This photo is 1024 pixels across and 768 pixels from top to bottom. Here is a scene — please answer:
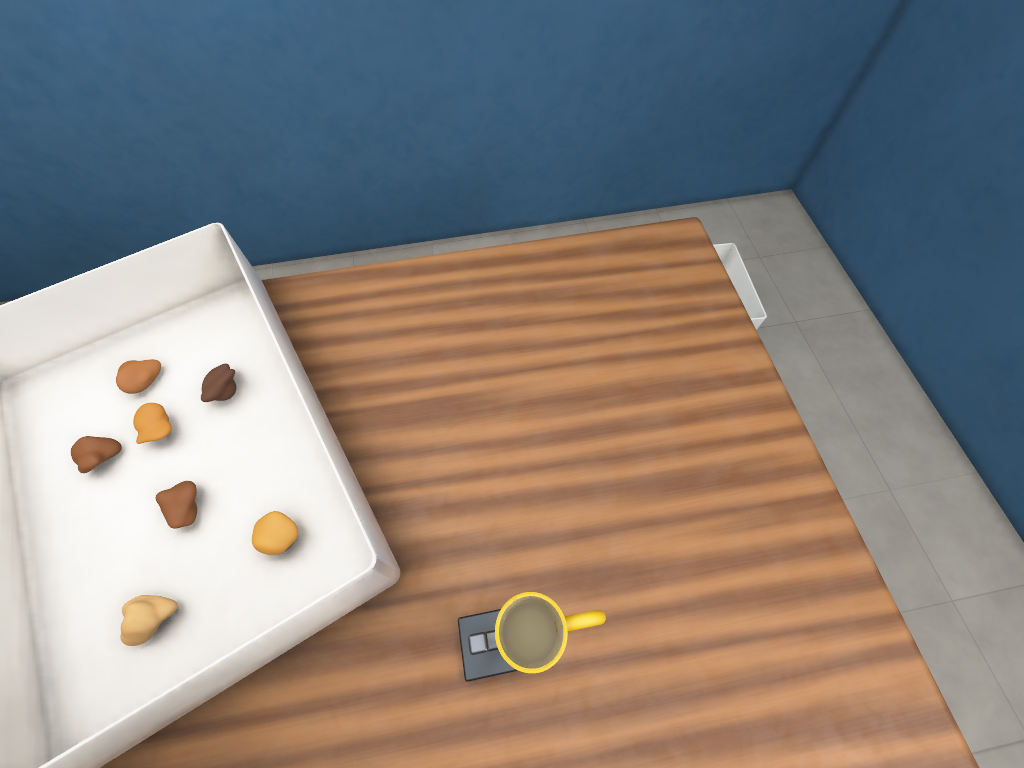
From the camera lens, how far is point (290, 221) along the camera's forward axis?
1683 mm

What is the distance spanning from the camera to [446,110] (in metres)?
1.444

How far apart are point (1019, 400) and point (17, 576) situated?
2095mm

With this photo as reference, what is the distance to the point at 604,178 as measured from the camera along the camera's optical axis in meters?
1.773

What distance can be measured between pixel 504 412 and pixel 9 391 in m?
0.776

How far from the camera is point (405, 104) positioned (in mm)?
1406

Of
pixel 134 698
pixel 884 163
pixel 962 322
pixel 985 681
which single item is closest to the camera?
pixel 134 698

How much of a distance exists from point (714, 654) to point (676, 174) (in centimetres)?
169.5

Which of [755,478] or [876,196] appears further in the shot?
[876,196]

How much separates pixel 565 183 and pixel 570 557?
147.1 cm

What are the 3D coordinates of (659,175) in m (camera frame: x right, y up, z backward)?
(0.547, 0.773, -1.808)

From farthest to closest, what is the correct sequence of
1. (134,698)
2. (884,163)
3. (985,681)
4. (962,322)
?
1. (884,163)
2. (962,322)
3. (985,681)
4. (134,698)

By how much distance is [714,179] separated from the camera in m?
1.875

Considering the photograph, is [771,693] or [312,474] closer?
[771,693]

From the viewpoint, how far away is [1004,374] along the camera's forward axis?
1.317 m

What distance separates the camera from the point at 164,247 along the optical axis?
74.4 cm

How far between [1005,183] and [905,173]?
0.298 m

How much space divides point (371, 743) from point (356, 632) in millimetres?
117

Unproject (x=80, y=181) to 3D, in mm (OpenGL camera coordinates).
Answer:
(-1263, 592, -1426)

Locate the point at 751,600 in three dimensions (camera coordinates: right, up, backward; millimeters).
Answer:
(305, -275, -620)

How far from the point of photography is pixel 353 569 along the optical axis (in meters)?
0.636

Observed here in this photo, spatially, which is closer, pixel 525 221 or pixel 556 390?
pixel 556 390

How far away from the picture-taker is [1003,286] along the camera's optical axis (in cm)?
128.4
